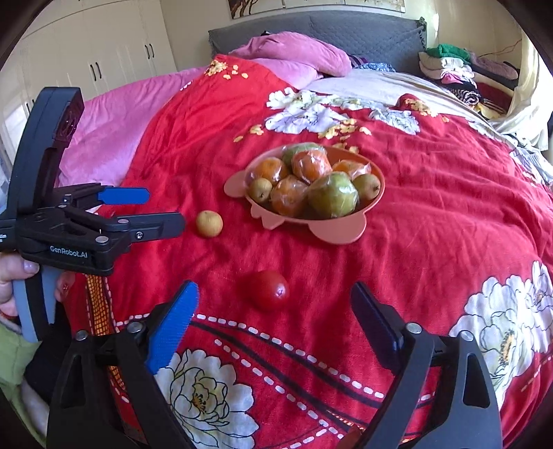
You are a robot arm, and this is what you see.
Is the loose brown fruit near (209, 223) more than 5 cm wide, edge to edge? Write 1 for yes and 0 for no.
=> 0
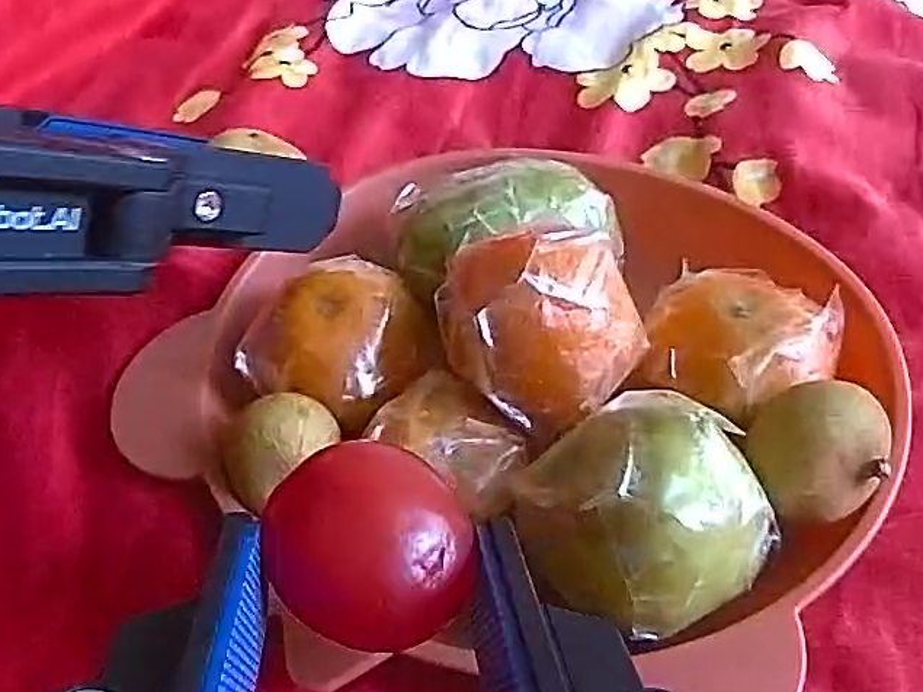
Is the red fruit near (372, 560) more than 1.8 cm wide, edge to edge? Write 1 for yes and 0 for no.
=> 1
